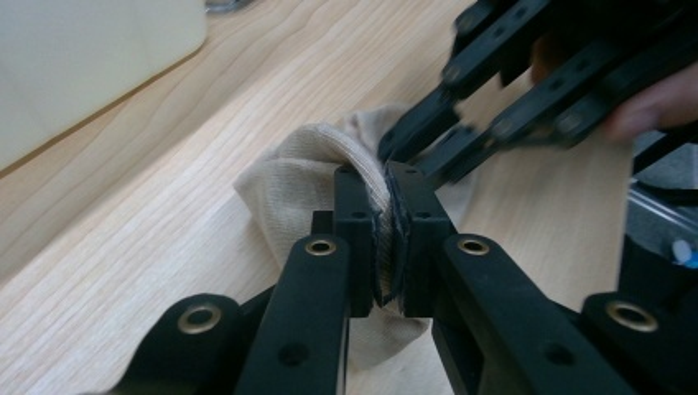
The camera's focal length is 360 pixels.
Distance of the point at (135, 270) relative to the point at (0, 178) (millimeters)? Roughly 75 mm
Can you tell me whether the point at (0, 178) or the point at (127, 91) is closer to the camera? The point at (0, 178)
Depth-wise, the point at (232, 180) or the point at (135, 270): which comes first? The point at (135, 270)
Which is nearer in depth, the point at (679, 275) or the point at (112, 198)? The point at (112, 198)
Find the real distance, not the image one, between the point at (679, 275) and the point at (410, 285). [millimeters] Roughly 344 mm
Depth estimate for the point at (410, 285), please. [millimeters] Roughly 85 mm
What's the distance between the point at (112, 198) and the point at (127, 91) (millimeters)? Roughly 63 mm
